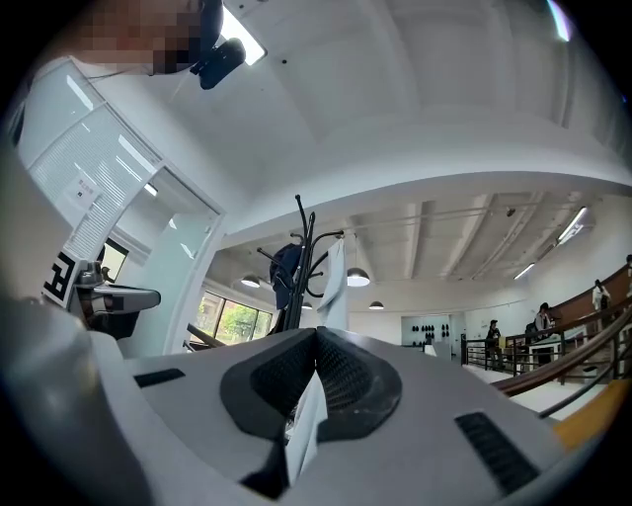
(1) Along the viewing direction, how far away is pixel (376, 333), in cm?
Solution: Approx. 491.4 centimeters.
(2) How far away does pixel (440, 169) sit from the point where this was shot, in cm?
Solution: Approx. 79.8 centimeters.
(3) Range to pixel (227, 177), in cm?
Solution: Approx. 182.2 centimeters.
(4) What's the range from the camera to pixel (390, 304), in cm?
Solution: Approx. 510.1 centimeters.
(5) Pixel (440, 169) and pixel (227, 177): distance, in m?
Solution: Approx. 2.436 meters.
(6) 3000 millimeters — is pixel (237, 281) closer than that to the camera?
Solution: No.
